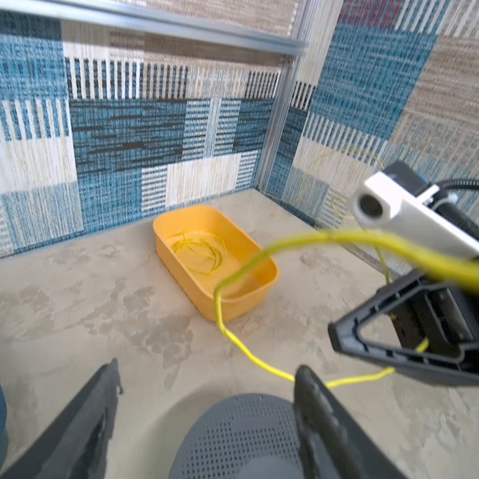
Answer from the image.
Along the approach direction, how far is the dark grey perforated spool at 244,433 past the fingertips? Something like 10.1 cm.
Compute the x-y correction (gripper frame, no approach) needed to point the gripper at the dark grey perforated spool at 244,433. Roughly 4.2 cm to the right and 21.9 cm down.
